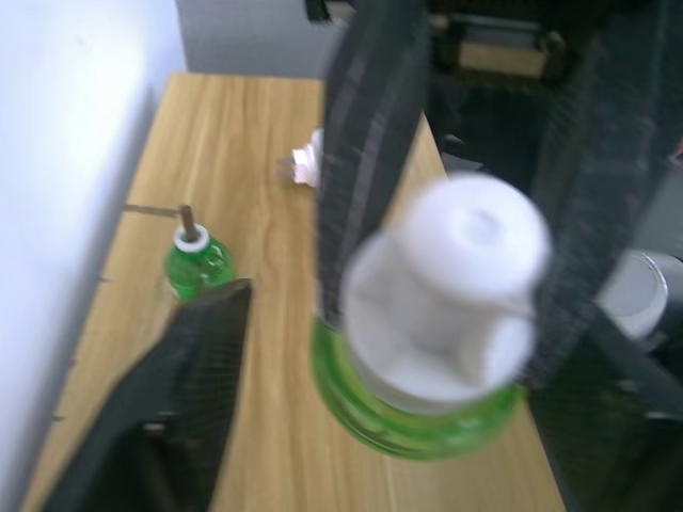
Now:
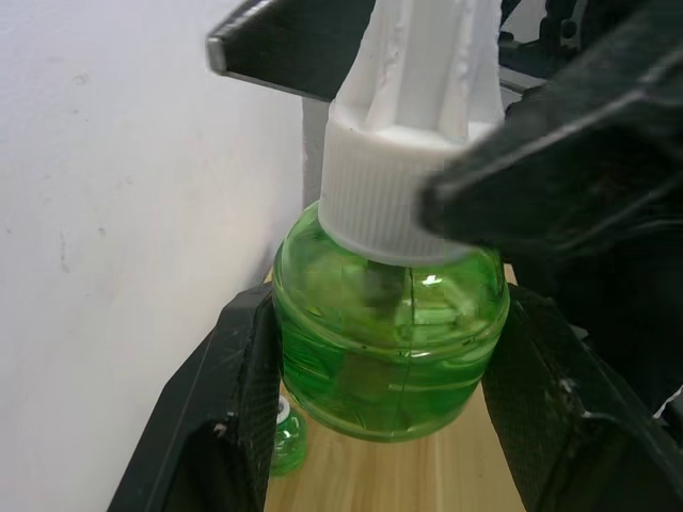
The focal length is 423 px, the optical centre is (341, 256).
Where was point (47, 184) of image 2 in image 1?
out of view
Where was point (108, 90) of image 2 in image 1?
out of view
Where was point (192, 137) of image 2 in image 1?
out of view
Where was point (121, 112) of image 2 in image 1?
out of view
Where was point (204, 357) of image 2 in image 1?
on the gripper
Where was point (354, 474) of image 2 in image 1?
[284, 289]
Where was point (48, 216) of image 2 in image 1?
out of view
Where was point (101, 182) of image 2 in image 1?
out of view
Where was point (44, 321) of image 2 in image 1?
out of view
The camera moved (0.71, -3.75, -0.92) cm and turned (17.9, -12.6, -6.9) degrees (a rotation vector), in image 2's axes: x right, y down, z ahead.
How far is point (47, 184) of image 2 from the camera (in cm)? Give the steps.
Match in image 1: out of view, so can't triangulate
Depth by eye: about 19.6 cm
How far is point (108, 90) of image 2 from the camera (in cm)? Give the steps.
Match in image 1: out of view, so can't triangulate
Depth by eye: about 22.9 cm
